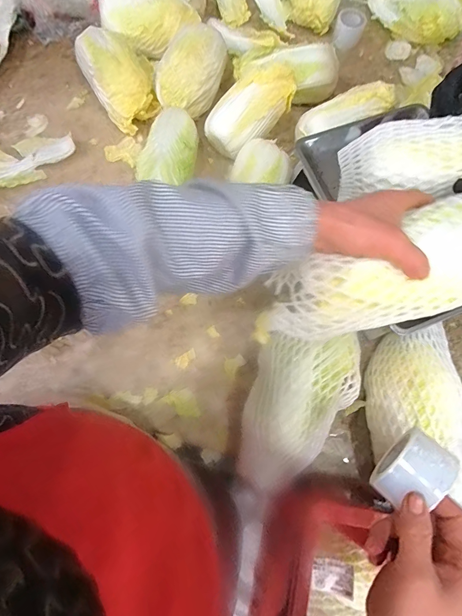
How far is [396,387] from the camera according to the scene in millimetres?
429

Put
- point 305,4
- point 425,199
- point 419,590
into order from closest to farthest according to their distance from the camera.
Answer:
point 419,590 < point 425,199 < point 305,4

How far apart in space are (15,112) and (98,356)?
528 millimetres

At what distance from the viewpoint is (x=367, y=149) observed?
0.401 m

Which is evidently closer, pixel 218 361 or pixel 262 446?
pixel 262 446

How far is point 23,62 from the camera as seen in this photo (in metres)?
0.685

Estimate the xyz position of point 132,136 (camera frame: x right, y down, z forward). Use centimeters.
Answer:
(-18.7, -32.5, 63.4)

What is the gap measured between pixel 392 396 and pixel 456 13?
2.651ft

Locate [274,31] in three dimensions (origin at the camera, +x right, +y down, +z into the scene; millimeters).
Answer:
(94, -591, 710)

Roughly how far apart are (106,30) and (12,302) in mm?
650

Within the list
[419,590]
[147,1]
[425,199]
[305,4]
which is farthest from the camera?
[305,4]

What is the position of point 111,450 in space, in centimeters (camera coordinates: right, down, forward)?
(-10.0, 12.0, 27.8)

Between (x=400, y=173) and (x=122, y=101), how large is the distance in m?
0.483

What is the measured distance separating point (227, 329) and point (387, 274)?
27.4 centimetres

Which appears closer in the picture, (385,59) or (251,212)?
(251,212)

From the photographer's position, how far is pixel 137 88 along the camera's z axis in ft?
1.903

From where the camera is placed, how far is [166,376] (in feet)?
1.655

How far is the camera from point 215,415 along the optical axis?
487mm

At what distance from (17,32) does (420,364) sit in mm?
939

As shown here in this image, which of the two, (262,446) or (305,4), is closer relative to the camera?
(262,446)

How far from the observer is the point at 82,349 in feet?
1.708

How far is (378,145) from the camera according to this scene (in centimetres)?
39.3

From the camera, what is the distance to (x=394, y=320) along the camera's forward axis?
340 millimetres
